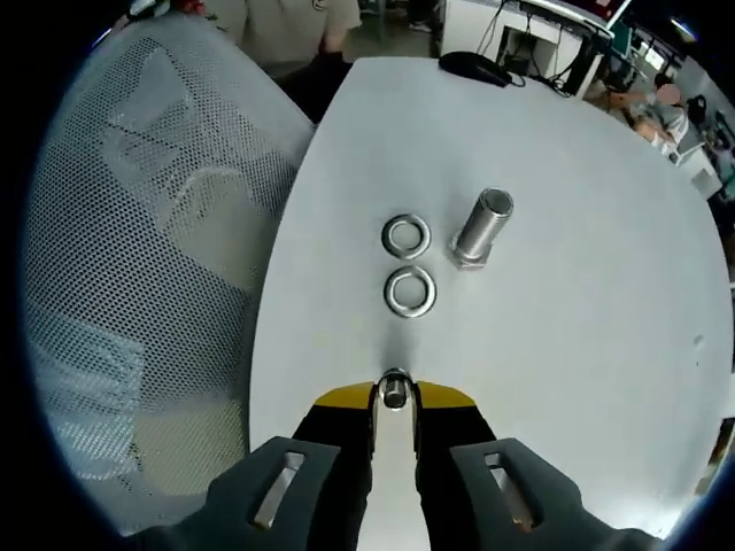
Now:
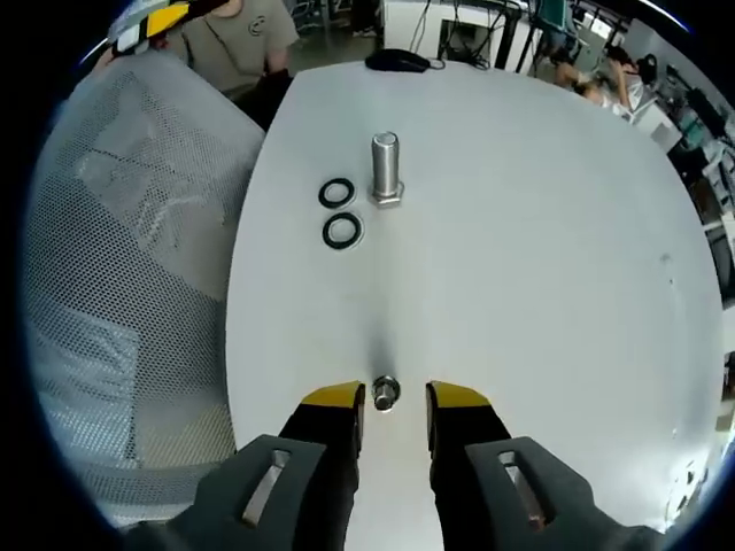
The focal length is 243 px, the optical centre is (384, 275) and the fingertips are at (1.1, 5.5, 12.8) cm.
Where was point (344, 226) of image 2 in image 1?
[414, 286]
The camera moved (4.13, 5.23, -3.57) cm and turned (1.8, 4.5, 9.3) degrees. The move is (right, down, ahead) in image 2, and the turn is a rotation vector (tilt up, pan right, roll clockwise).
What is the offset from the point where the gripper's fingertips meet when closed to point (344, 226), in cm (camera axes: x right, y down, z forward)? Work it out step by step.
Same point in image 1: (414, 286)
Lens distortion: small
With the camera's turn undone = (414, 286) rotated by (-1.8, -4.5, -9.3) degrees = (397, 290)
Shift in y = 290 − 226 = 64 px
Pixels from centre = 290 − 275 = 15 px
Depth = (focal length × move down − pixels from centre × move ahead) / shift = (243 × 5.23 − 15 × (-3.57)) / 64 = (1270.89 − (-53.55)) / 64 = 1324.44 / 64 = 20.7 cm
Right of the camera ≈ -3.5 cm
Down from the camera ≈ -4.3 cm
Offset = (right, down, depth) − fingertips = (-3.5, -4.3, 20.7) − (1.1, 5.5, 12.8) = (-4.6, -9.8, 7.9) cm
Would closing now pinch that exact spot? no
